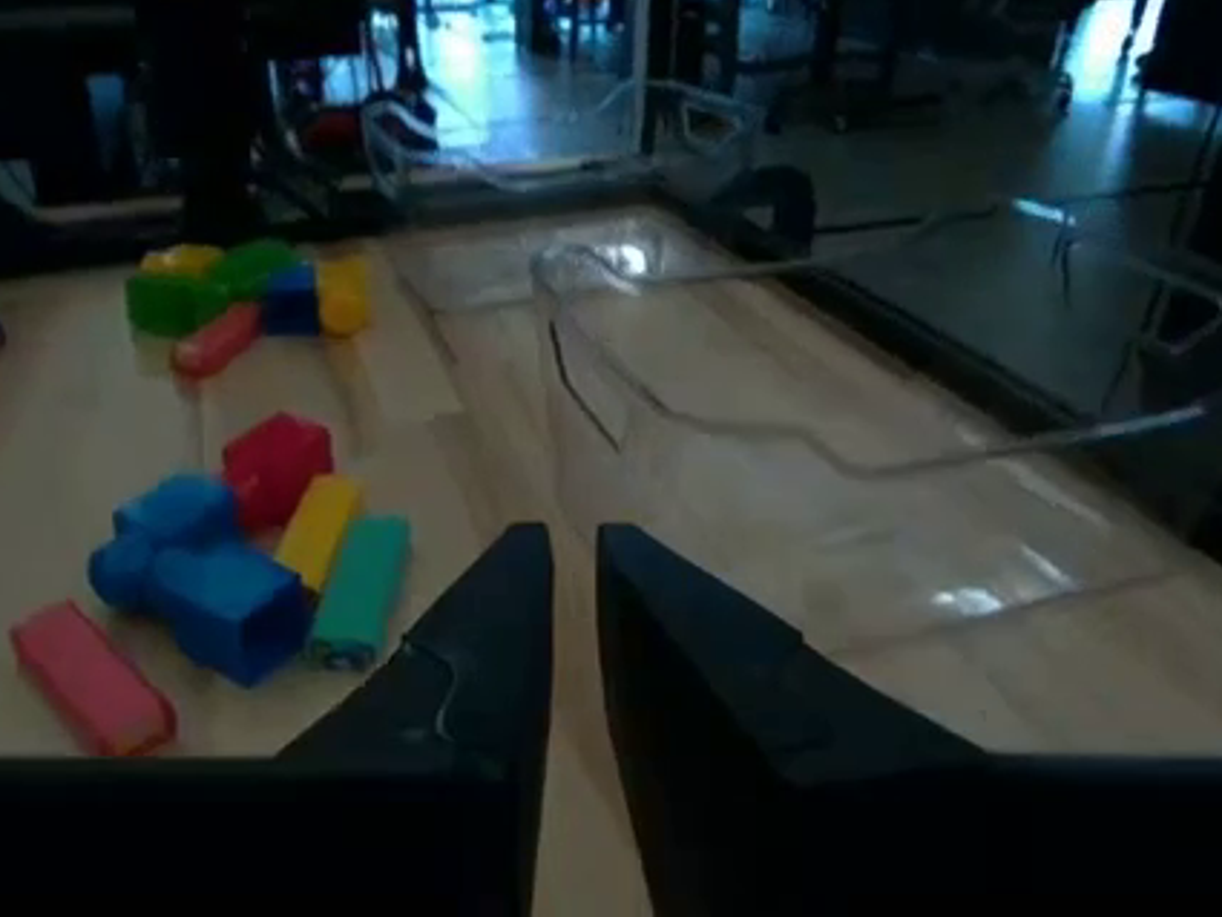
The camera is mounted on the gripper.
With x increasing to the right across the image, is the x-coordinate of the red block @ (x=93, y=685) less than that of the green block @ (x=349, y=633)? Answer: Yes.
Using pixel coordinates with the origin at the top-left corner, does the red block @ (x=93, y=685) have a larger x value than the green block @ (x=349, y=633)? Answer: No.
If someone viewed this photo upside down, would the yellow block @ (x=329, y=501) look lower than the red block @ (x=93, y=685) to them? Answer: Yes.
